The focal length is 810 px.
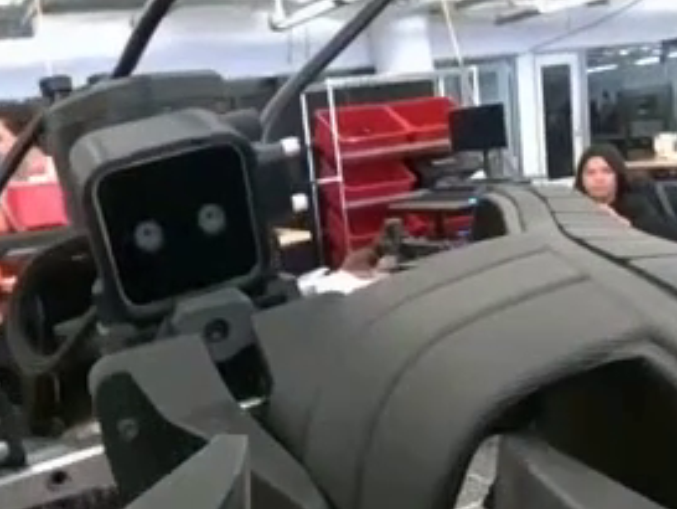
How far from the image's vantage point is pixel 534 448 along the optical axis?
0.10 m

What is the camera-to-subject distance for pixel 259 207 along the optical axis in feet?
0.74

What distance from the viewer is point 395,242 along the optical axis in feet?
10.52

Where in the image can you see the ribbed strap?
[663, 351]

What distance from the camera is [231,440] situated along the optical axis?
9.8 centimetres

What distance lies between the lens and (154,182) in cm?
21.7

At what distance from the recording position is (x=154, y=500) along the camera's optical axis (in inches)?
3.08

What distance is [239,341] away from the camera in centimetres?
21.5

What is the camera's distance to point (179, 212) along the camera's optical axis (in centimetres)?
22.1

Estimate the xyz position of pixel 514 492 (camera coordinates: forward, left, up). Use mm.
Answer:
(95, -21, -29)
